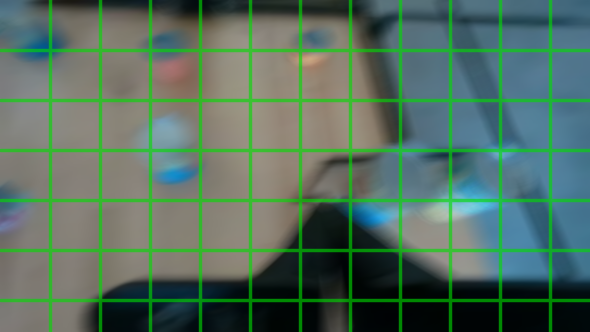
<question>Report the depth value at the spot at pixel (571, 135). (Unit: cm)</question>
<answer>188.2</answer>
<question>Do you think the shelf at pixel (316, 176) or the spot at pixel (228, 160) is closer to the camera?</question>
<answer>shelf at pixel (316, 176)</answer>
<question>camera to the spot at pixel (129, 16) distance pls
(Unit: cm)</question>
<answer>59.6</answer>
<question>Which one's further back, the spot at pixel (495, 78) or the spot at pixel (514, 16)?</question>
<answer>spot at pixel (514, 16)</answer>
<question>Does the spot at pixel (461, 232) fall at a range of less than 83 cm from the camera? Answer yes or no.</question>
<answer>yes</answer>
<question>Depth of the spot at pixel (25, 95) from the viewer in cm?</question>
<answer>50.1</answer>
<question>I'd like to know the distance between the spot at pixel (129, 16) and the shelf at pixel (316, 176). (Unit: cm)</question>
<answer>51.8</answer>
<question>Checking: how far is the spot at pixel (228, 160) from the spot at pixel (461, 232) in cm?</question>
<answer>37.0</answer>
